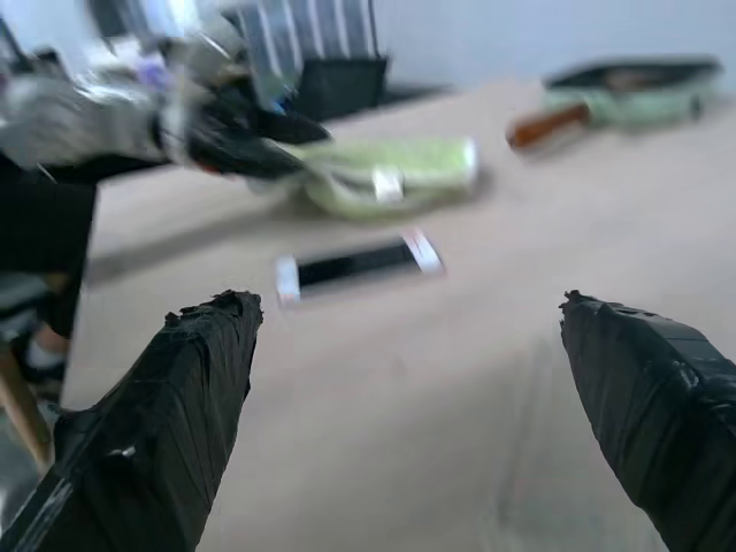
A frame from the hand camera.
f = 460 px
1. Which is farther from the spot the photo was taken from, the surface at (381, 404) or the phone @ (357, 266)? Tell me briefly.
The phone @ (357, 266), by depth.
2. Depth of the surface at (188, 56) from the viewer (centimeters)? Tell me briefly.
The depth is 34.3 centimeters.
3. Which lies at the greater depth: the surface at (151, 96) or the surface at (161, 530)? Tell me briefly.
Looks like the surface at (151, 96).
4. what is distance of the surface at (76, 120) to the camera
[centimeters] Tell me briefly.
Close to 36.6 centimeters.
5. Along the viewing direction, how far away is the surface at (683, 345) (centimeters)? Tell me briefly.
6.7 centimeters, roughly.
6. Please estimate how far the surface at (683, 345) lies from the phone @ (357, 266). [centimeters] Tell me briefly.
It comes to 28.1 centimeters.
